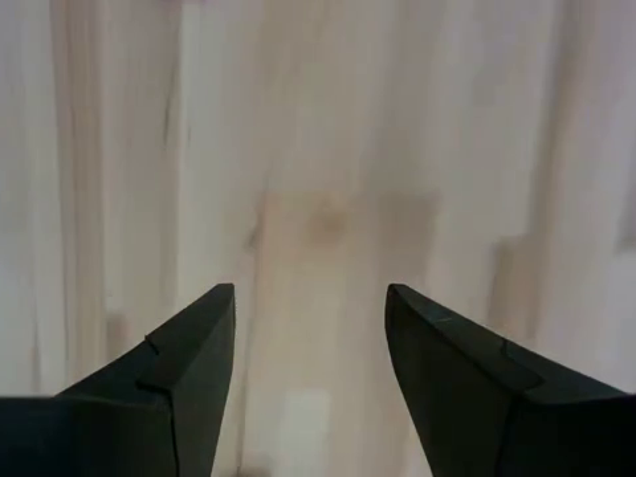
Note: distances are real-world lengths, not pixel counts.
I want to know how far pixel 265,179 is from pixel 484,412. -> 171 mm.
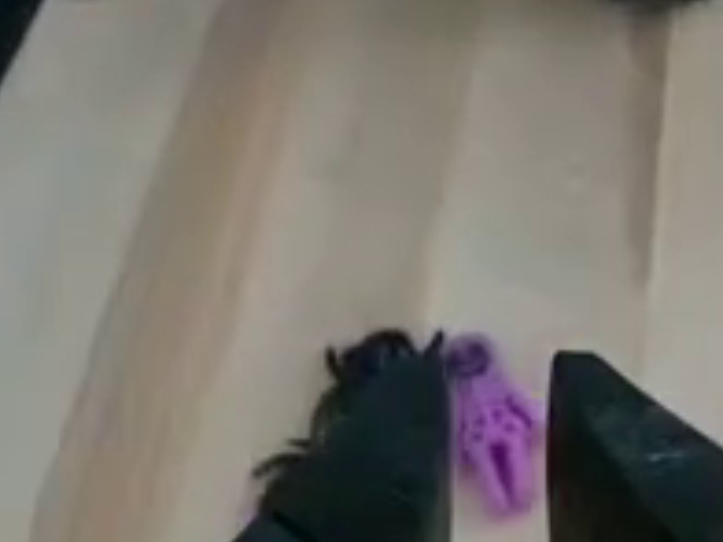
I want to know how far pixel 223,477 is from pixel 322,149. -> 86 mm.
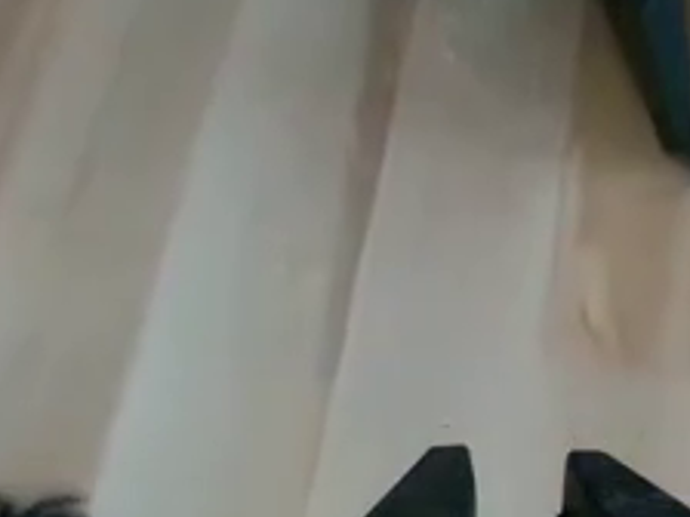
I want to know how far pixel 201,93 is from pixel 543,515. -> 136 mm.
